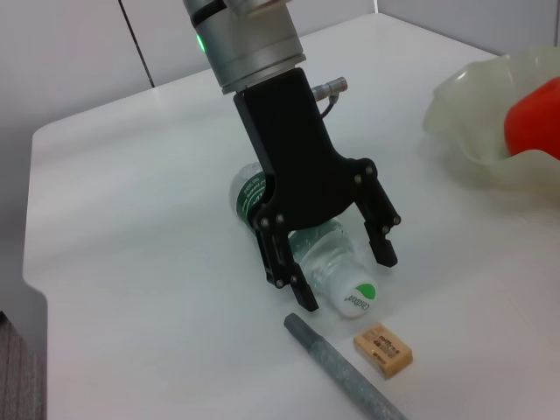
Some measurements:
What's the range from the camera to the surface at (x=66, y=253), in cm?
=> 52.0
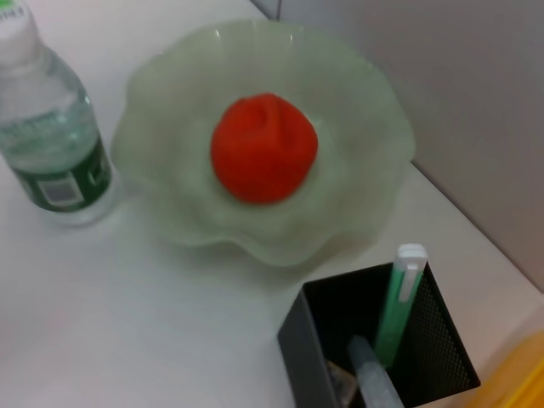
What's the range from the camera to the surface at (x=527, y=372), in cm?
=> 26.6
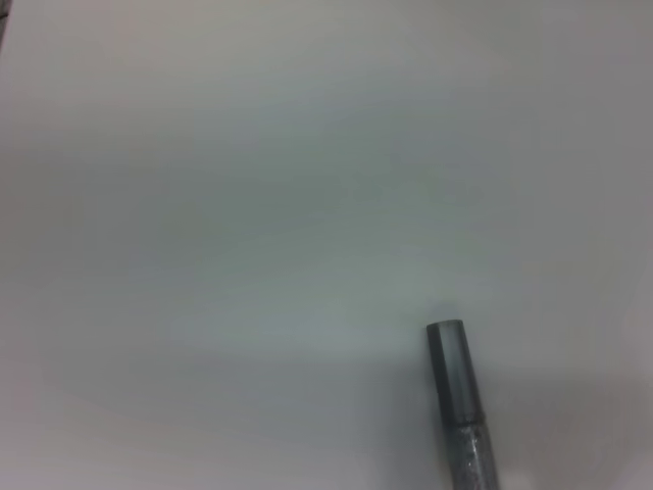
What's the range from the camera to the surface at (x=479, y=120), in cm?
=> 23.3
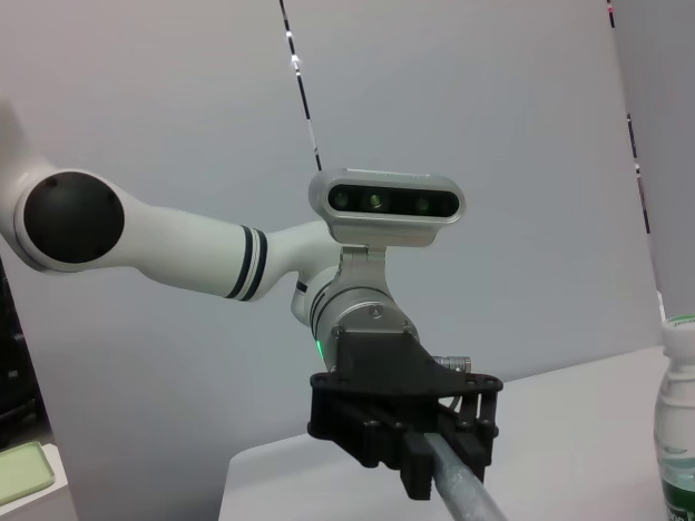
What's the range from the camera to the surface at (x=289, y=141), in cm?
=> 83.2
